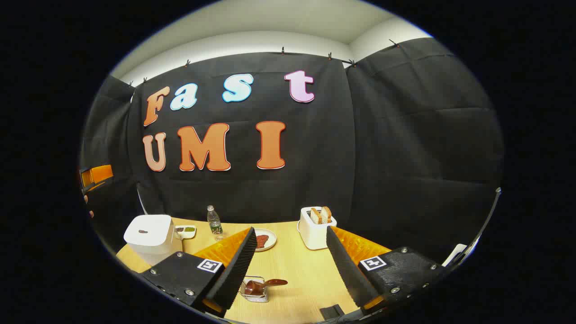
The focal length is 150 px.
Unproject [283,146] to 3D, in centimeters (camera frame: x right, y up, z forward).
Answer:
(-3.8, 11.9, 80.8)

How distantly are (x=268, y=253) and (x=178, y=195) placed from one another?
2.329ft

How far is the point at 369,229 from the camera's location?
0.674 m

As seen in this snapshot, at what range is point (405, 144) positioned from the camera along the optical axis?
20.44 inches

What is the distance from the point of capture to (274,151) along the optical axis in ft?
2.634

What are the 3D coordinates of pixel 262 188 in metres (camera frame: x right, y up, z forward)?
(-0.162, -0.155, 0.819)

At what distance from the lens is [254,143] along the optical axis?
0.782 meters

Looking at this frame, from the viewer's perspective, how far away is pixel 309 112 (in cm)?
80.7

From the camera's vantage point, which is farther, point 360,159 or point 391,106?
point 360,159

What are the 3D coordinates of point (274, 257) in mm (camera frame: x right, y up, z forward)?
(-63, -433, 480)

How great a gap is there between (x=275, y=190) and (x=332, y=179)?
36.0 cm

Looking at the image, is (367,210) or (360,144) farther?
(360,144)

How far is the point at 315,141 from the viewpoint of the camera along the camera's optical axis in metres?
0.833

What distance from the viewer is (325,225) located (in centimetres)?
49.8

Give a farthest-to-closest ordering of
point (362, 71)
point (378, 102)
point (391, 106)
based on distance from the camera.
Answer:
1. point (362, 71)
2. point (378, 102)
3. point (391, 106)

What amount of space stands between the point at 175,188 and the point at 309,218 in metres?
0.855

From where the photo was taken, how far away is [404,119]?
0.513 m

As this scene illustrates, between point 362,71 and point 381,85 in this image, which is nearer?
point 381,85

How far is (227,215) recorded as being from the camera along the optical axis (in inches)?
31.95

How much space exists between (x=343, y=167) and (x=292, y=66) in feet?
2.772

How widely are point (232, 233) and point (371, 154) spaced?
93.3 centimetres

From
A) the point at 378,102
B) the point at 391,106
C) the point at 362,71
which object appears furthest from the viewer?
the point at 362,71

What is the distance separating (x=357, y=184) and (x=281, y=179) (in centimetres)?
47.2
